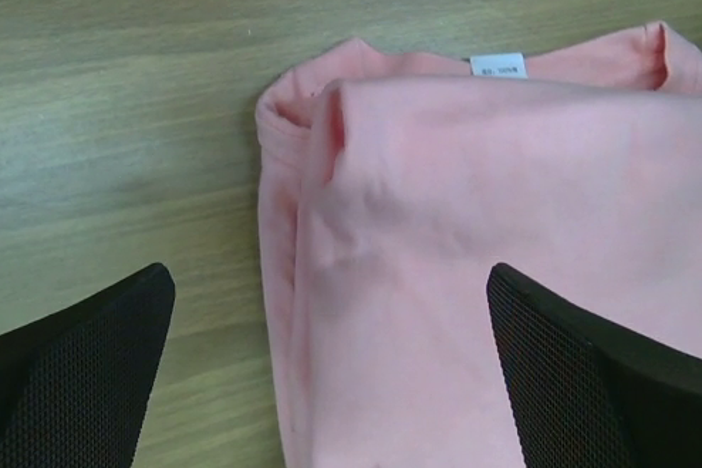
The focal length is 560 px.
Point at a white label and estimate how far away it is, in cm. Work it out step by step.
Location: (499, 64)
Edge pixels: (471, 65), (525, 65)
Size in the image = 525 - 471 = 54 px
Actual size: about 2.5 cm
Distance = focal length * actual size / size in the image = 560 * 2.5 / 54 = 25.9 cm
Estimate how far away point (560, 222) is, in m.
0.217
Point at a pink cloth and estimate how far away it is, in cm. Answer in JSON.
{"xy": [628, 175], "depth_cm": 22.2}
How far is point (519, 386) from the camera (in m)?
0.123
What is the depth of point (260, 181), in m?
0.228
